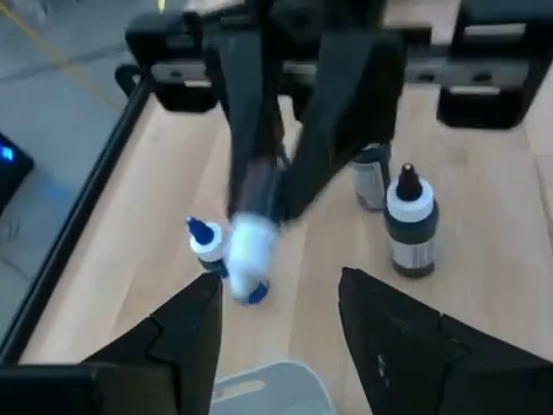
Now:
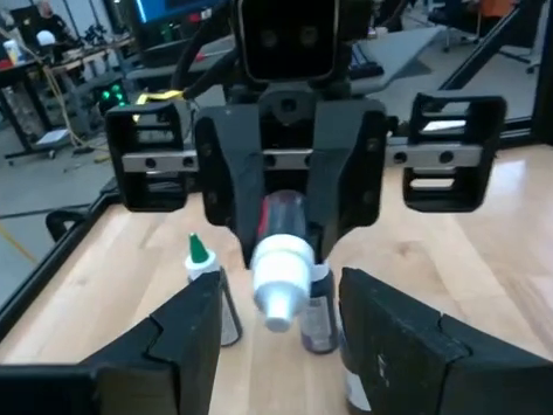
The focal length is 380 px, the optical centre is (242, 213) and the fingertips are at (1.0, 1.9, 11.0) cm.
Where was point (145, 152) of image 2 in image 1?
[172, 61]
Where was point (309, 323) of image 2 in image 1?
[362, 187]
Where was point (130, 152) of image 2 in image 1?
[159, 61]
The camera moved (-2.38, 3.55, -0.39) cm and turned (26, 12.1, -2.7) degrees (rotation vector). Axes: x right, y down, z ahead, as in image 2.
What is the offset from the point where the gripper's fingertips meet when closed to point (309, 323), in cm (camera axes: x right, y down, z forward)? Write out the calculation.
Same point in image 1: (362, 187)
Lens distortion: small
Without the rotation = (362, 187) rotated by (-26, -12.1, 2.7) degrees = (280, 369)
Parallax in y = 369 − 323 = 46 px
Pixels from centre = 369 − 213 = 156 px
Depth = (focal length × move down − pixels from centre × move ahead) / parallax = (380 × 3.55 − 156 × (-0.39)) / 46 = (1349 − (-60.84)) / 46 = 1409.84 / 46 = 30.6 cm
Right of the camera = (x − centre x) × depth / focal length = (309 − 242) × 30.6 / 380 = 5.4 cm
Down from the camera = (y − centre y) × depth / focal length = (323 − 213) × 30.6 / 380 = 8.9 cm
From the fingertips = (right, down, depth) − fingertips = (5.4, 8.9, 30.6) − (1.0, 1.9, 11.0) = (4.4, 7.0, 19.6) cm
Between the fingers? no
